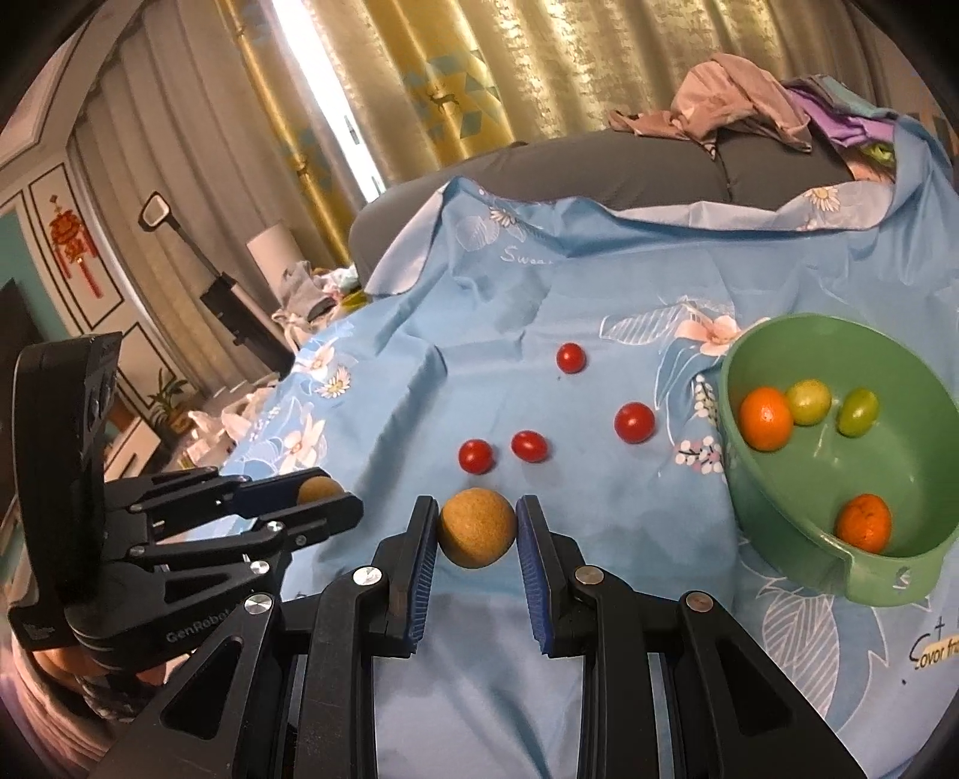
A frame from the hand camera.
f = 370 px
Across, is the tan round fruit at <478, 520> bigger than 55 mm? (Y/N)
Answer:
N
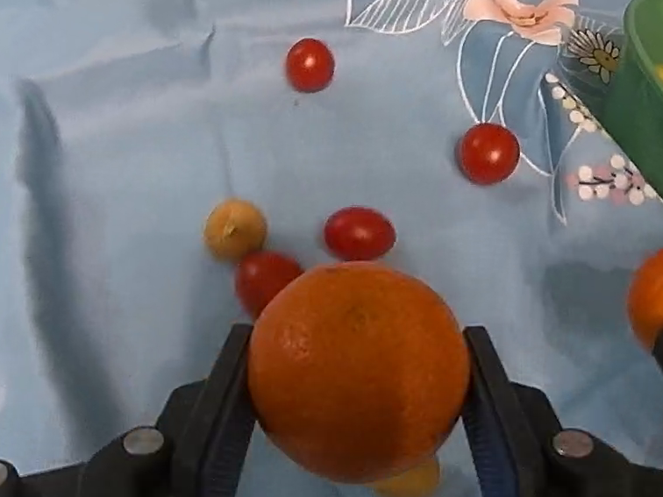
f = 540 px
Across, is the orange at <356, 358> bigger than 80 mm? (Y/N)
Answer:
N
